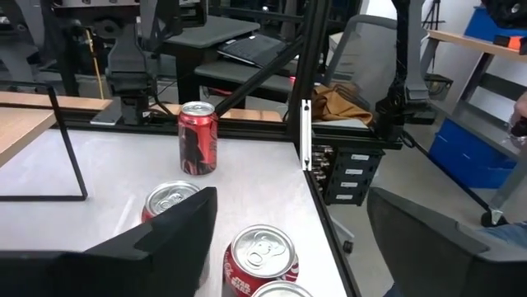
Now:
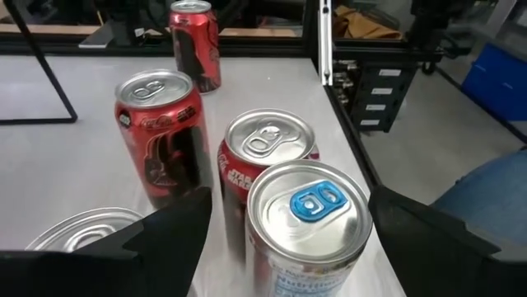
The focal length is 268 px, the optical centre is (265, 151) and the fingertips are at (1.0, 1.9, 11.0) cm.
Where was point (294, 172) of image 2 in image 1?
[280, 290]
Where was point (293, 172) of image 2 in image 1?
[279, 290]
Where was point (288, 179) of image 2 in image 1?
[275, 293]
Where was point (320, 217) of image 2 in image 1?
out of view
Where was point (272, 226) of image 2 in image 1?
out of view
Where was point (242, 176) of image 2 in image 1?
[243, 283]
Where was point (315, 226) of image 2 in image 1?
out of view
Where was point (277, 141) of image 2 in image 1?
[268, 255]
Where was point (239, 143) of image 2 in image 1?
[241, 254]
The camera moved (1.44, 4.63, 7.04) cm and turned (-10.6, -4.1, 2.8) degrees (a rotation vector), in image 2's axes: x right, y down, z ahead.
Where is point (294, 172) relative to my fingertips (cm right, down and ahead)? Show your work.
Same point in image 1: (280, 290)
Lens distortion: small
With the camera's turn undone = (280, 290) rotated by (10.6, 4.1, -2.8) degrees = (303, 231)
Parallax in y = 231 − 172 = 59 px
Pixels from centre = 231 − 151 = 80 px
Depth = (focal length × move down − pixels from centre × move ahead) ÷ parallax = (268 × 4.63 − 80 × 7.04) ÷ 59 = (1240.84 − 563.2) ÷ 59 = 677.64 ÷ 59 = 11.5 cm
Right of the camera = (x − centre x) × depth ÷ focal length = (294 − 265) × 11.5 ÷ 268 = 1.2 cm
Down from the camera = (y − centre y) × depth ÷ focal length = (172 − 151) × 11.5 ÷ 268 = 0.9 cm
Offset = (right, down, depth) − fingertips = (1.2, 0.9, 11.5) − (1.0, 1.9, 11.0) = (0.2, -1.0, 0.5) cm
Would the fingertips close on that exact spot? maybe
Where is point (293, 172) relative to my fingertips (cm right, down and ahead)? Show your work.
Same point in image 1: (279, 290)
Lens distortion: small
With the camera's turn undone = (279, 290) rotated by (10.6, 4.1, -2.8) degrees = (302, 231)
Parallax in y = 231 − 172 = 59 px
Pixels from centre = 231 − 151 = 80 px
Depth = (focal length × move down − pixels from centre × move ahead) ÷ parallax = (268 × 4.63 − 80 × 7.04) ÷ 59 = (1240.84 − 563.2) ÷ 59 = 677.64 ÷ 59 = 11.5 cm
Right of the camera = (x − centre x) × depth ÷ focal length = (293 − 265) × 11.5 ÷ 268 = 1.2 cm
Down from the camera = (y − centre y) × depth ÷ focal length = (172 − 151) × 11.5 ÷ 268 = 0.9 cm
Offset = (right, down, depth) − fingertips = (1.2, 0.9, 11.5) − (1.0, 1.9, 11.0) = (0.2, -1.0, 0.5) cm
Would the fingertips close on that exact spot? maybe
